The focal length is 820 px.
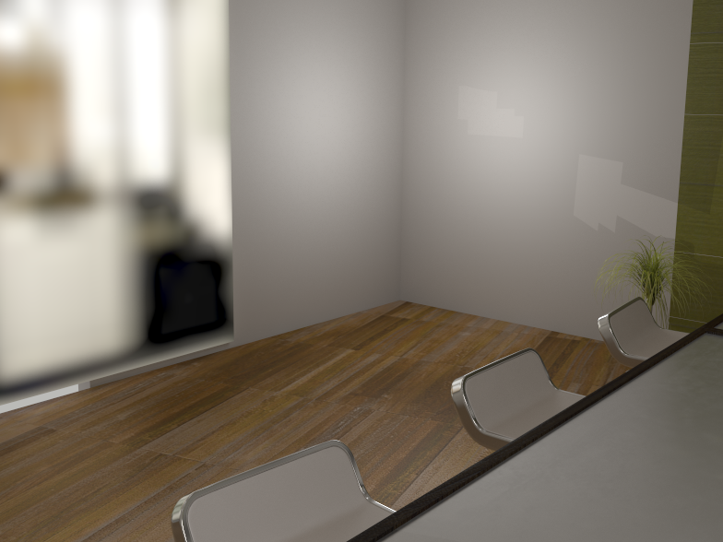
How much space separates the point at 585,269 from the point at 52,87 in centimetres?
340

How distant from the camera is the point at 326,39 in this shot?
5.43 meters

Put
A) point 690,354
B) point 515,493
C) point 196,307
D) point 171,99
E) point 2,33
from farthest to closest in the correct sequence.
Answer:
1. point 196,307
2. point 171,99
3. point 2,33
4. point 690,354
5. point 515,493

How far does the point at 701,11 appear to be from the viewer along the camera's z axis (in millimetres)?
4642

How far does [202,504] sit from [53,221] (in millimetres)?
3048

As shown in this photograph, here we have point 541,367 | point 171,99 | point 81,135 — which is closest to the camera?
point 541,367

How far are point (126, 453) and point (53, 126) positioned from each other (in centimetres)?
164

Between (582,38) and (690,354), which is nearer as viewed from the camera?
(690,354)

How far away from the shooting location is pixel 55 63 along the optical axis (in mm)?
4027

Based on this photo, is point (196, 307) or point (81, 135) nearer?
point (81, 135)

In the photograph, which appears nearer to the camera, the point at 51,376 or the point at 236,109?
the point at 51,376

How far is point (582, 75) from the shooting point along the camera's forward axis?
518cm

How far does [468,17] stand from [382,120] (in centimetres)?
96

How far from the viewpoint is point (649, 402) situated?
1.10m

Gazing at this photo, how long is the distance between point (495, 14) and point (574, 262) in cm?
179

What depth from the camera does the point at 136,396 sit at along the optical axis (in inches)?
171

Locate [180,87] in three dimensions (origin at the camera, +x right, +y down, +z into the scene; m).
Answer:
(-1.01, -1.03, 4.59)

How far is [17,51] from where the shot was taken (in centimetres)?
388

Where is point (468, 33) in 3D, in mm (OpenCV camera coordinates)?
(758, -1677, 5690)

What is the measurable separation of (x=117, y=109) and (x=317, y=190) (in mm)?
1618

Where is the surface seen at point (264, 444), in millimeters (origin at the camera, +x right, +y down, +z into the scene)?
(-436, 781, 3741)

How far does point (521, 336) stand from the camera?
17.9ft

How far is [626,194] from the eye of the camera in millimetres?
5109
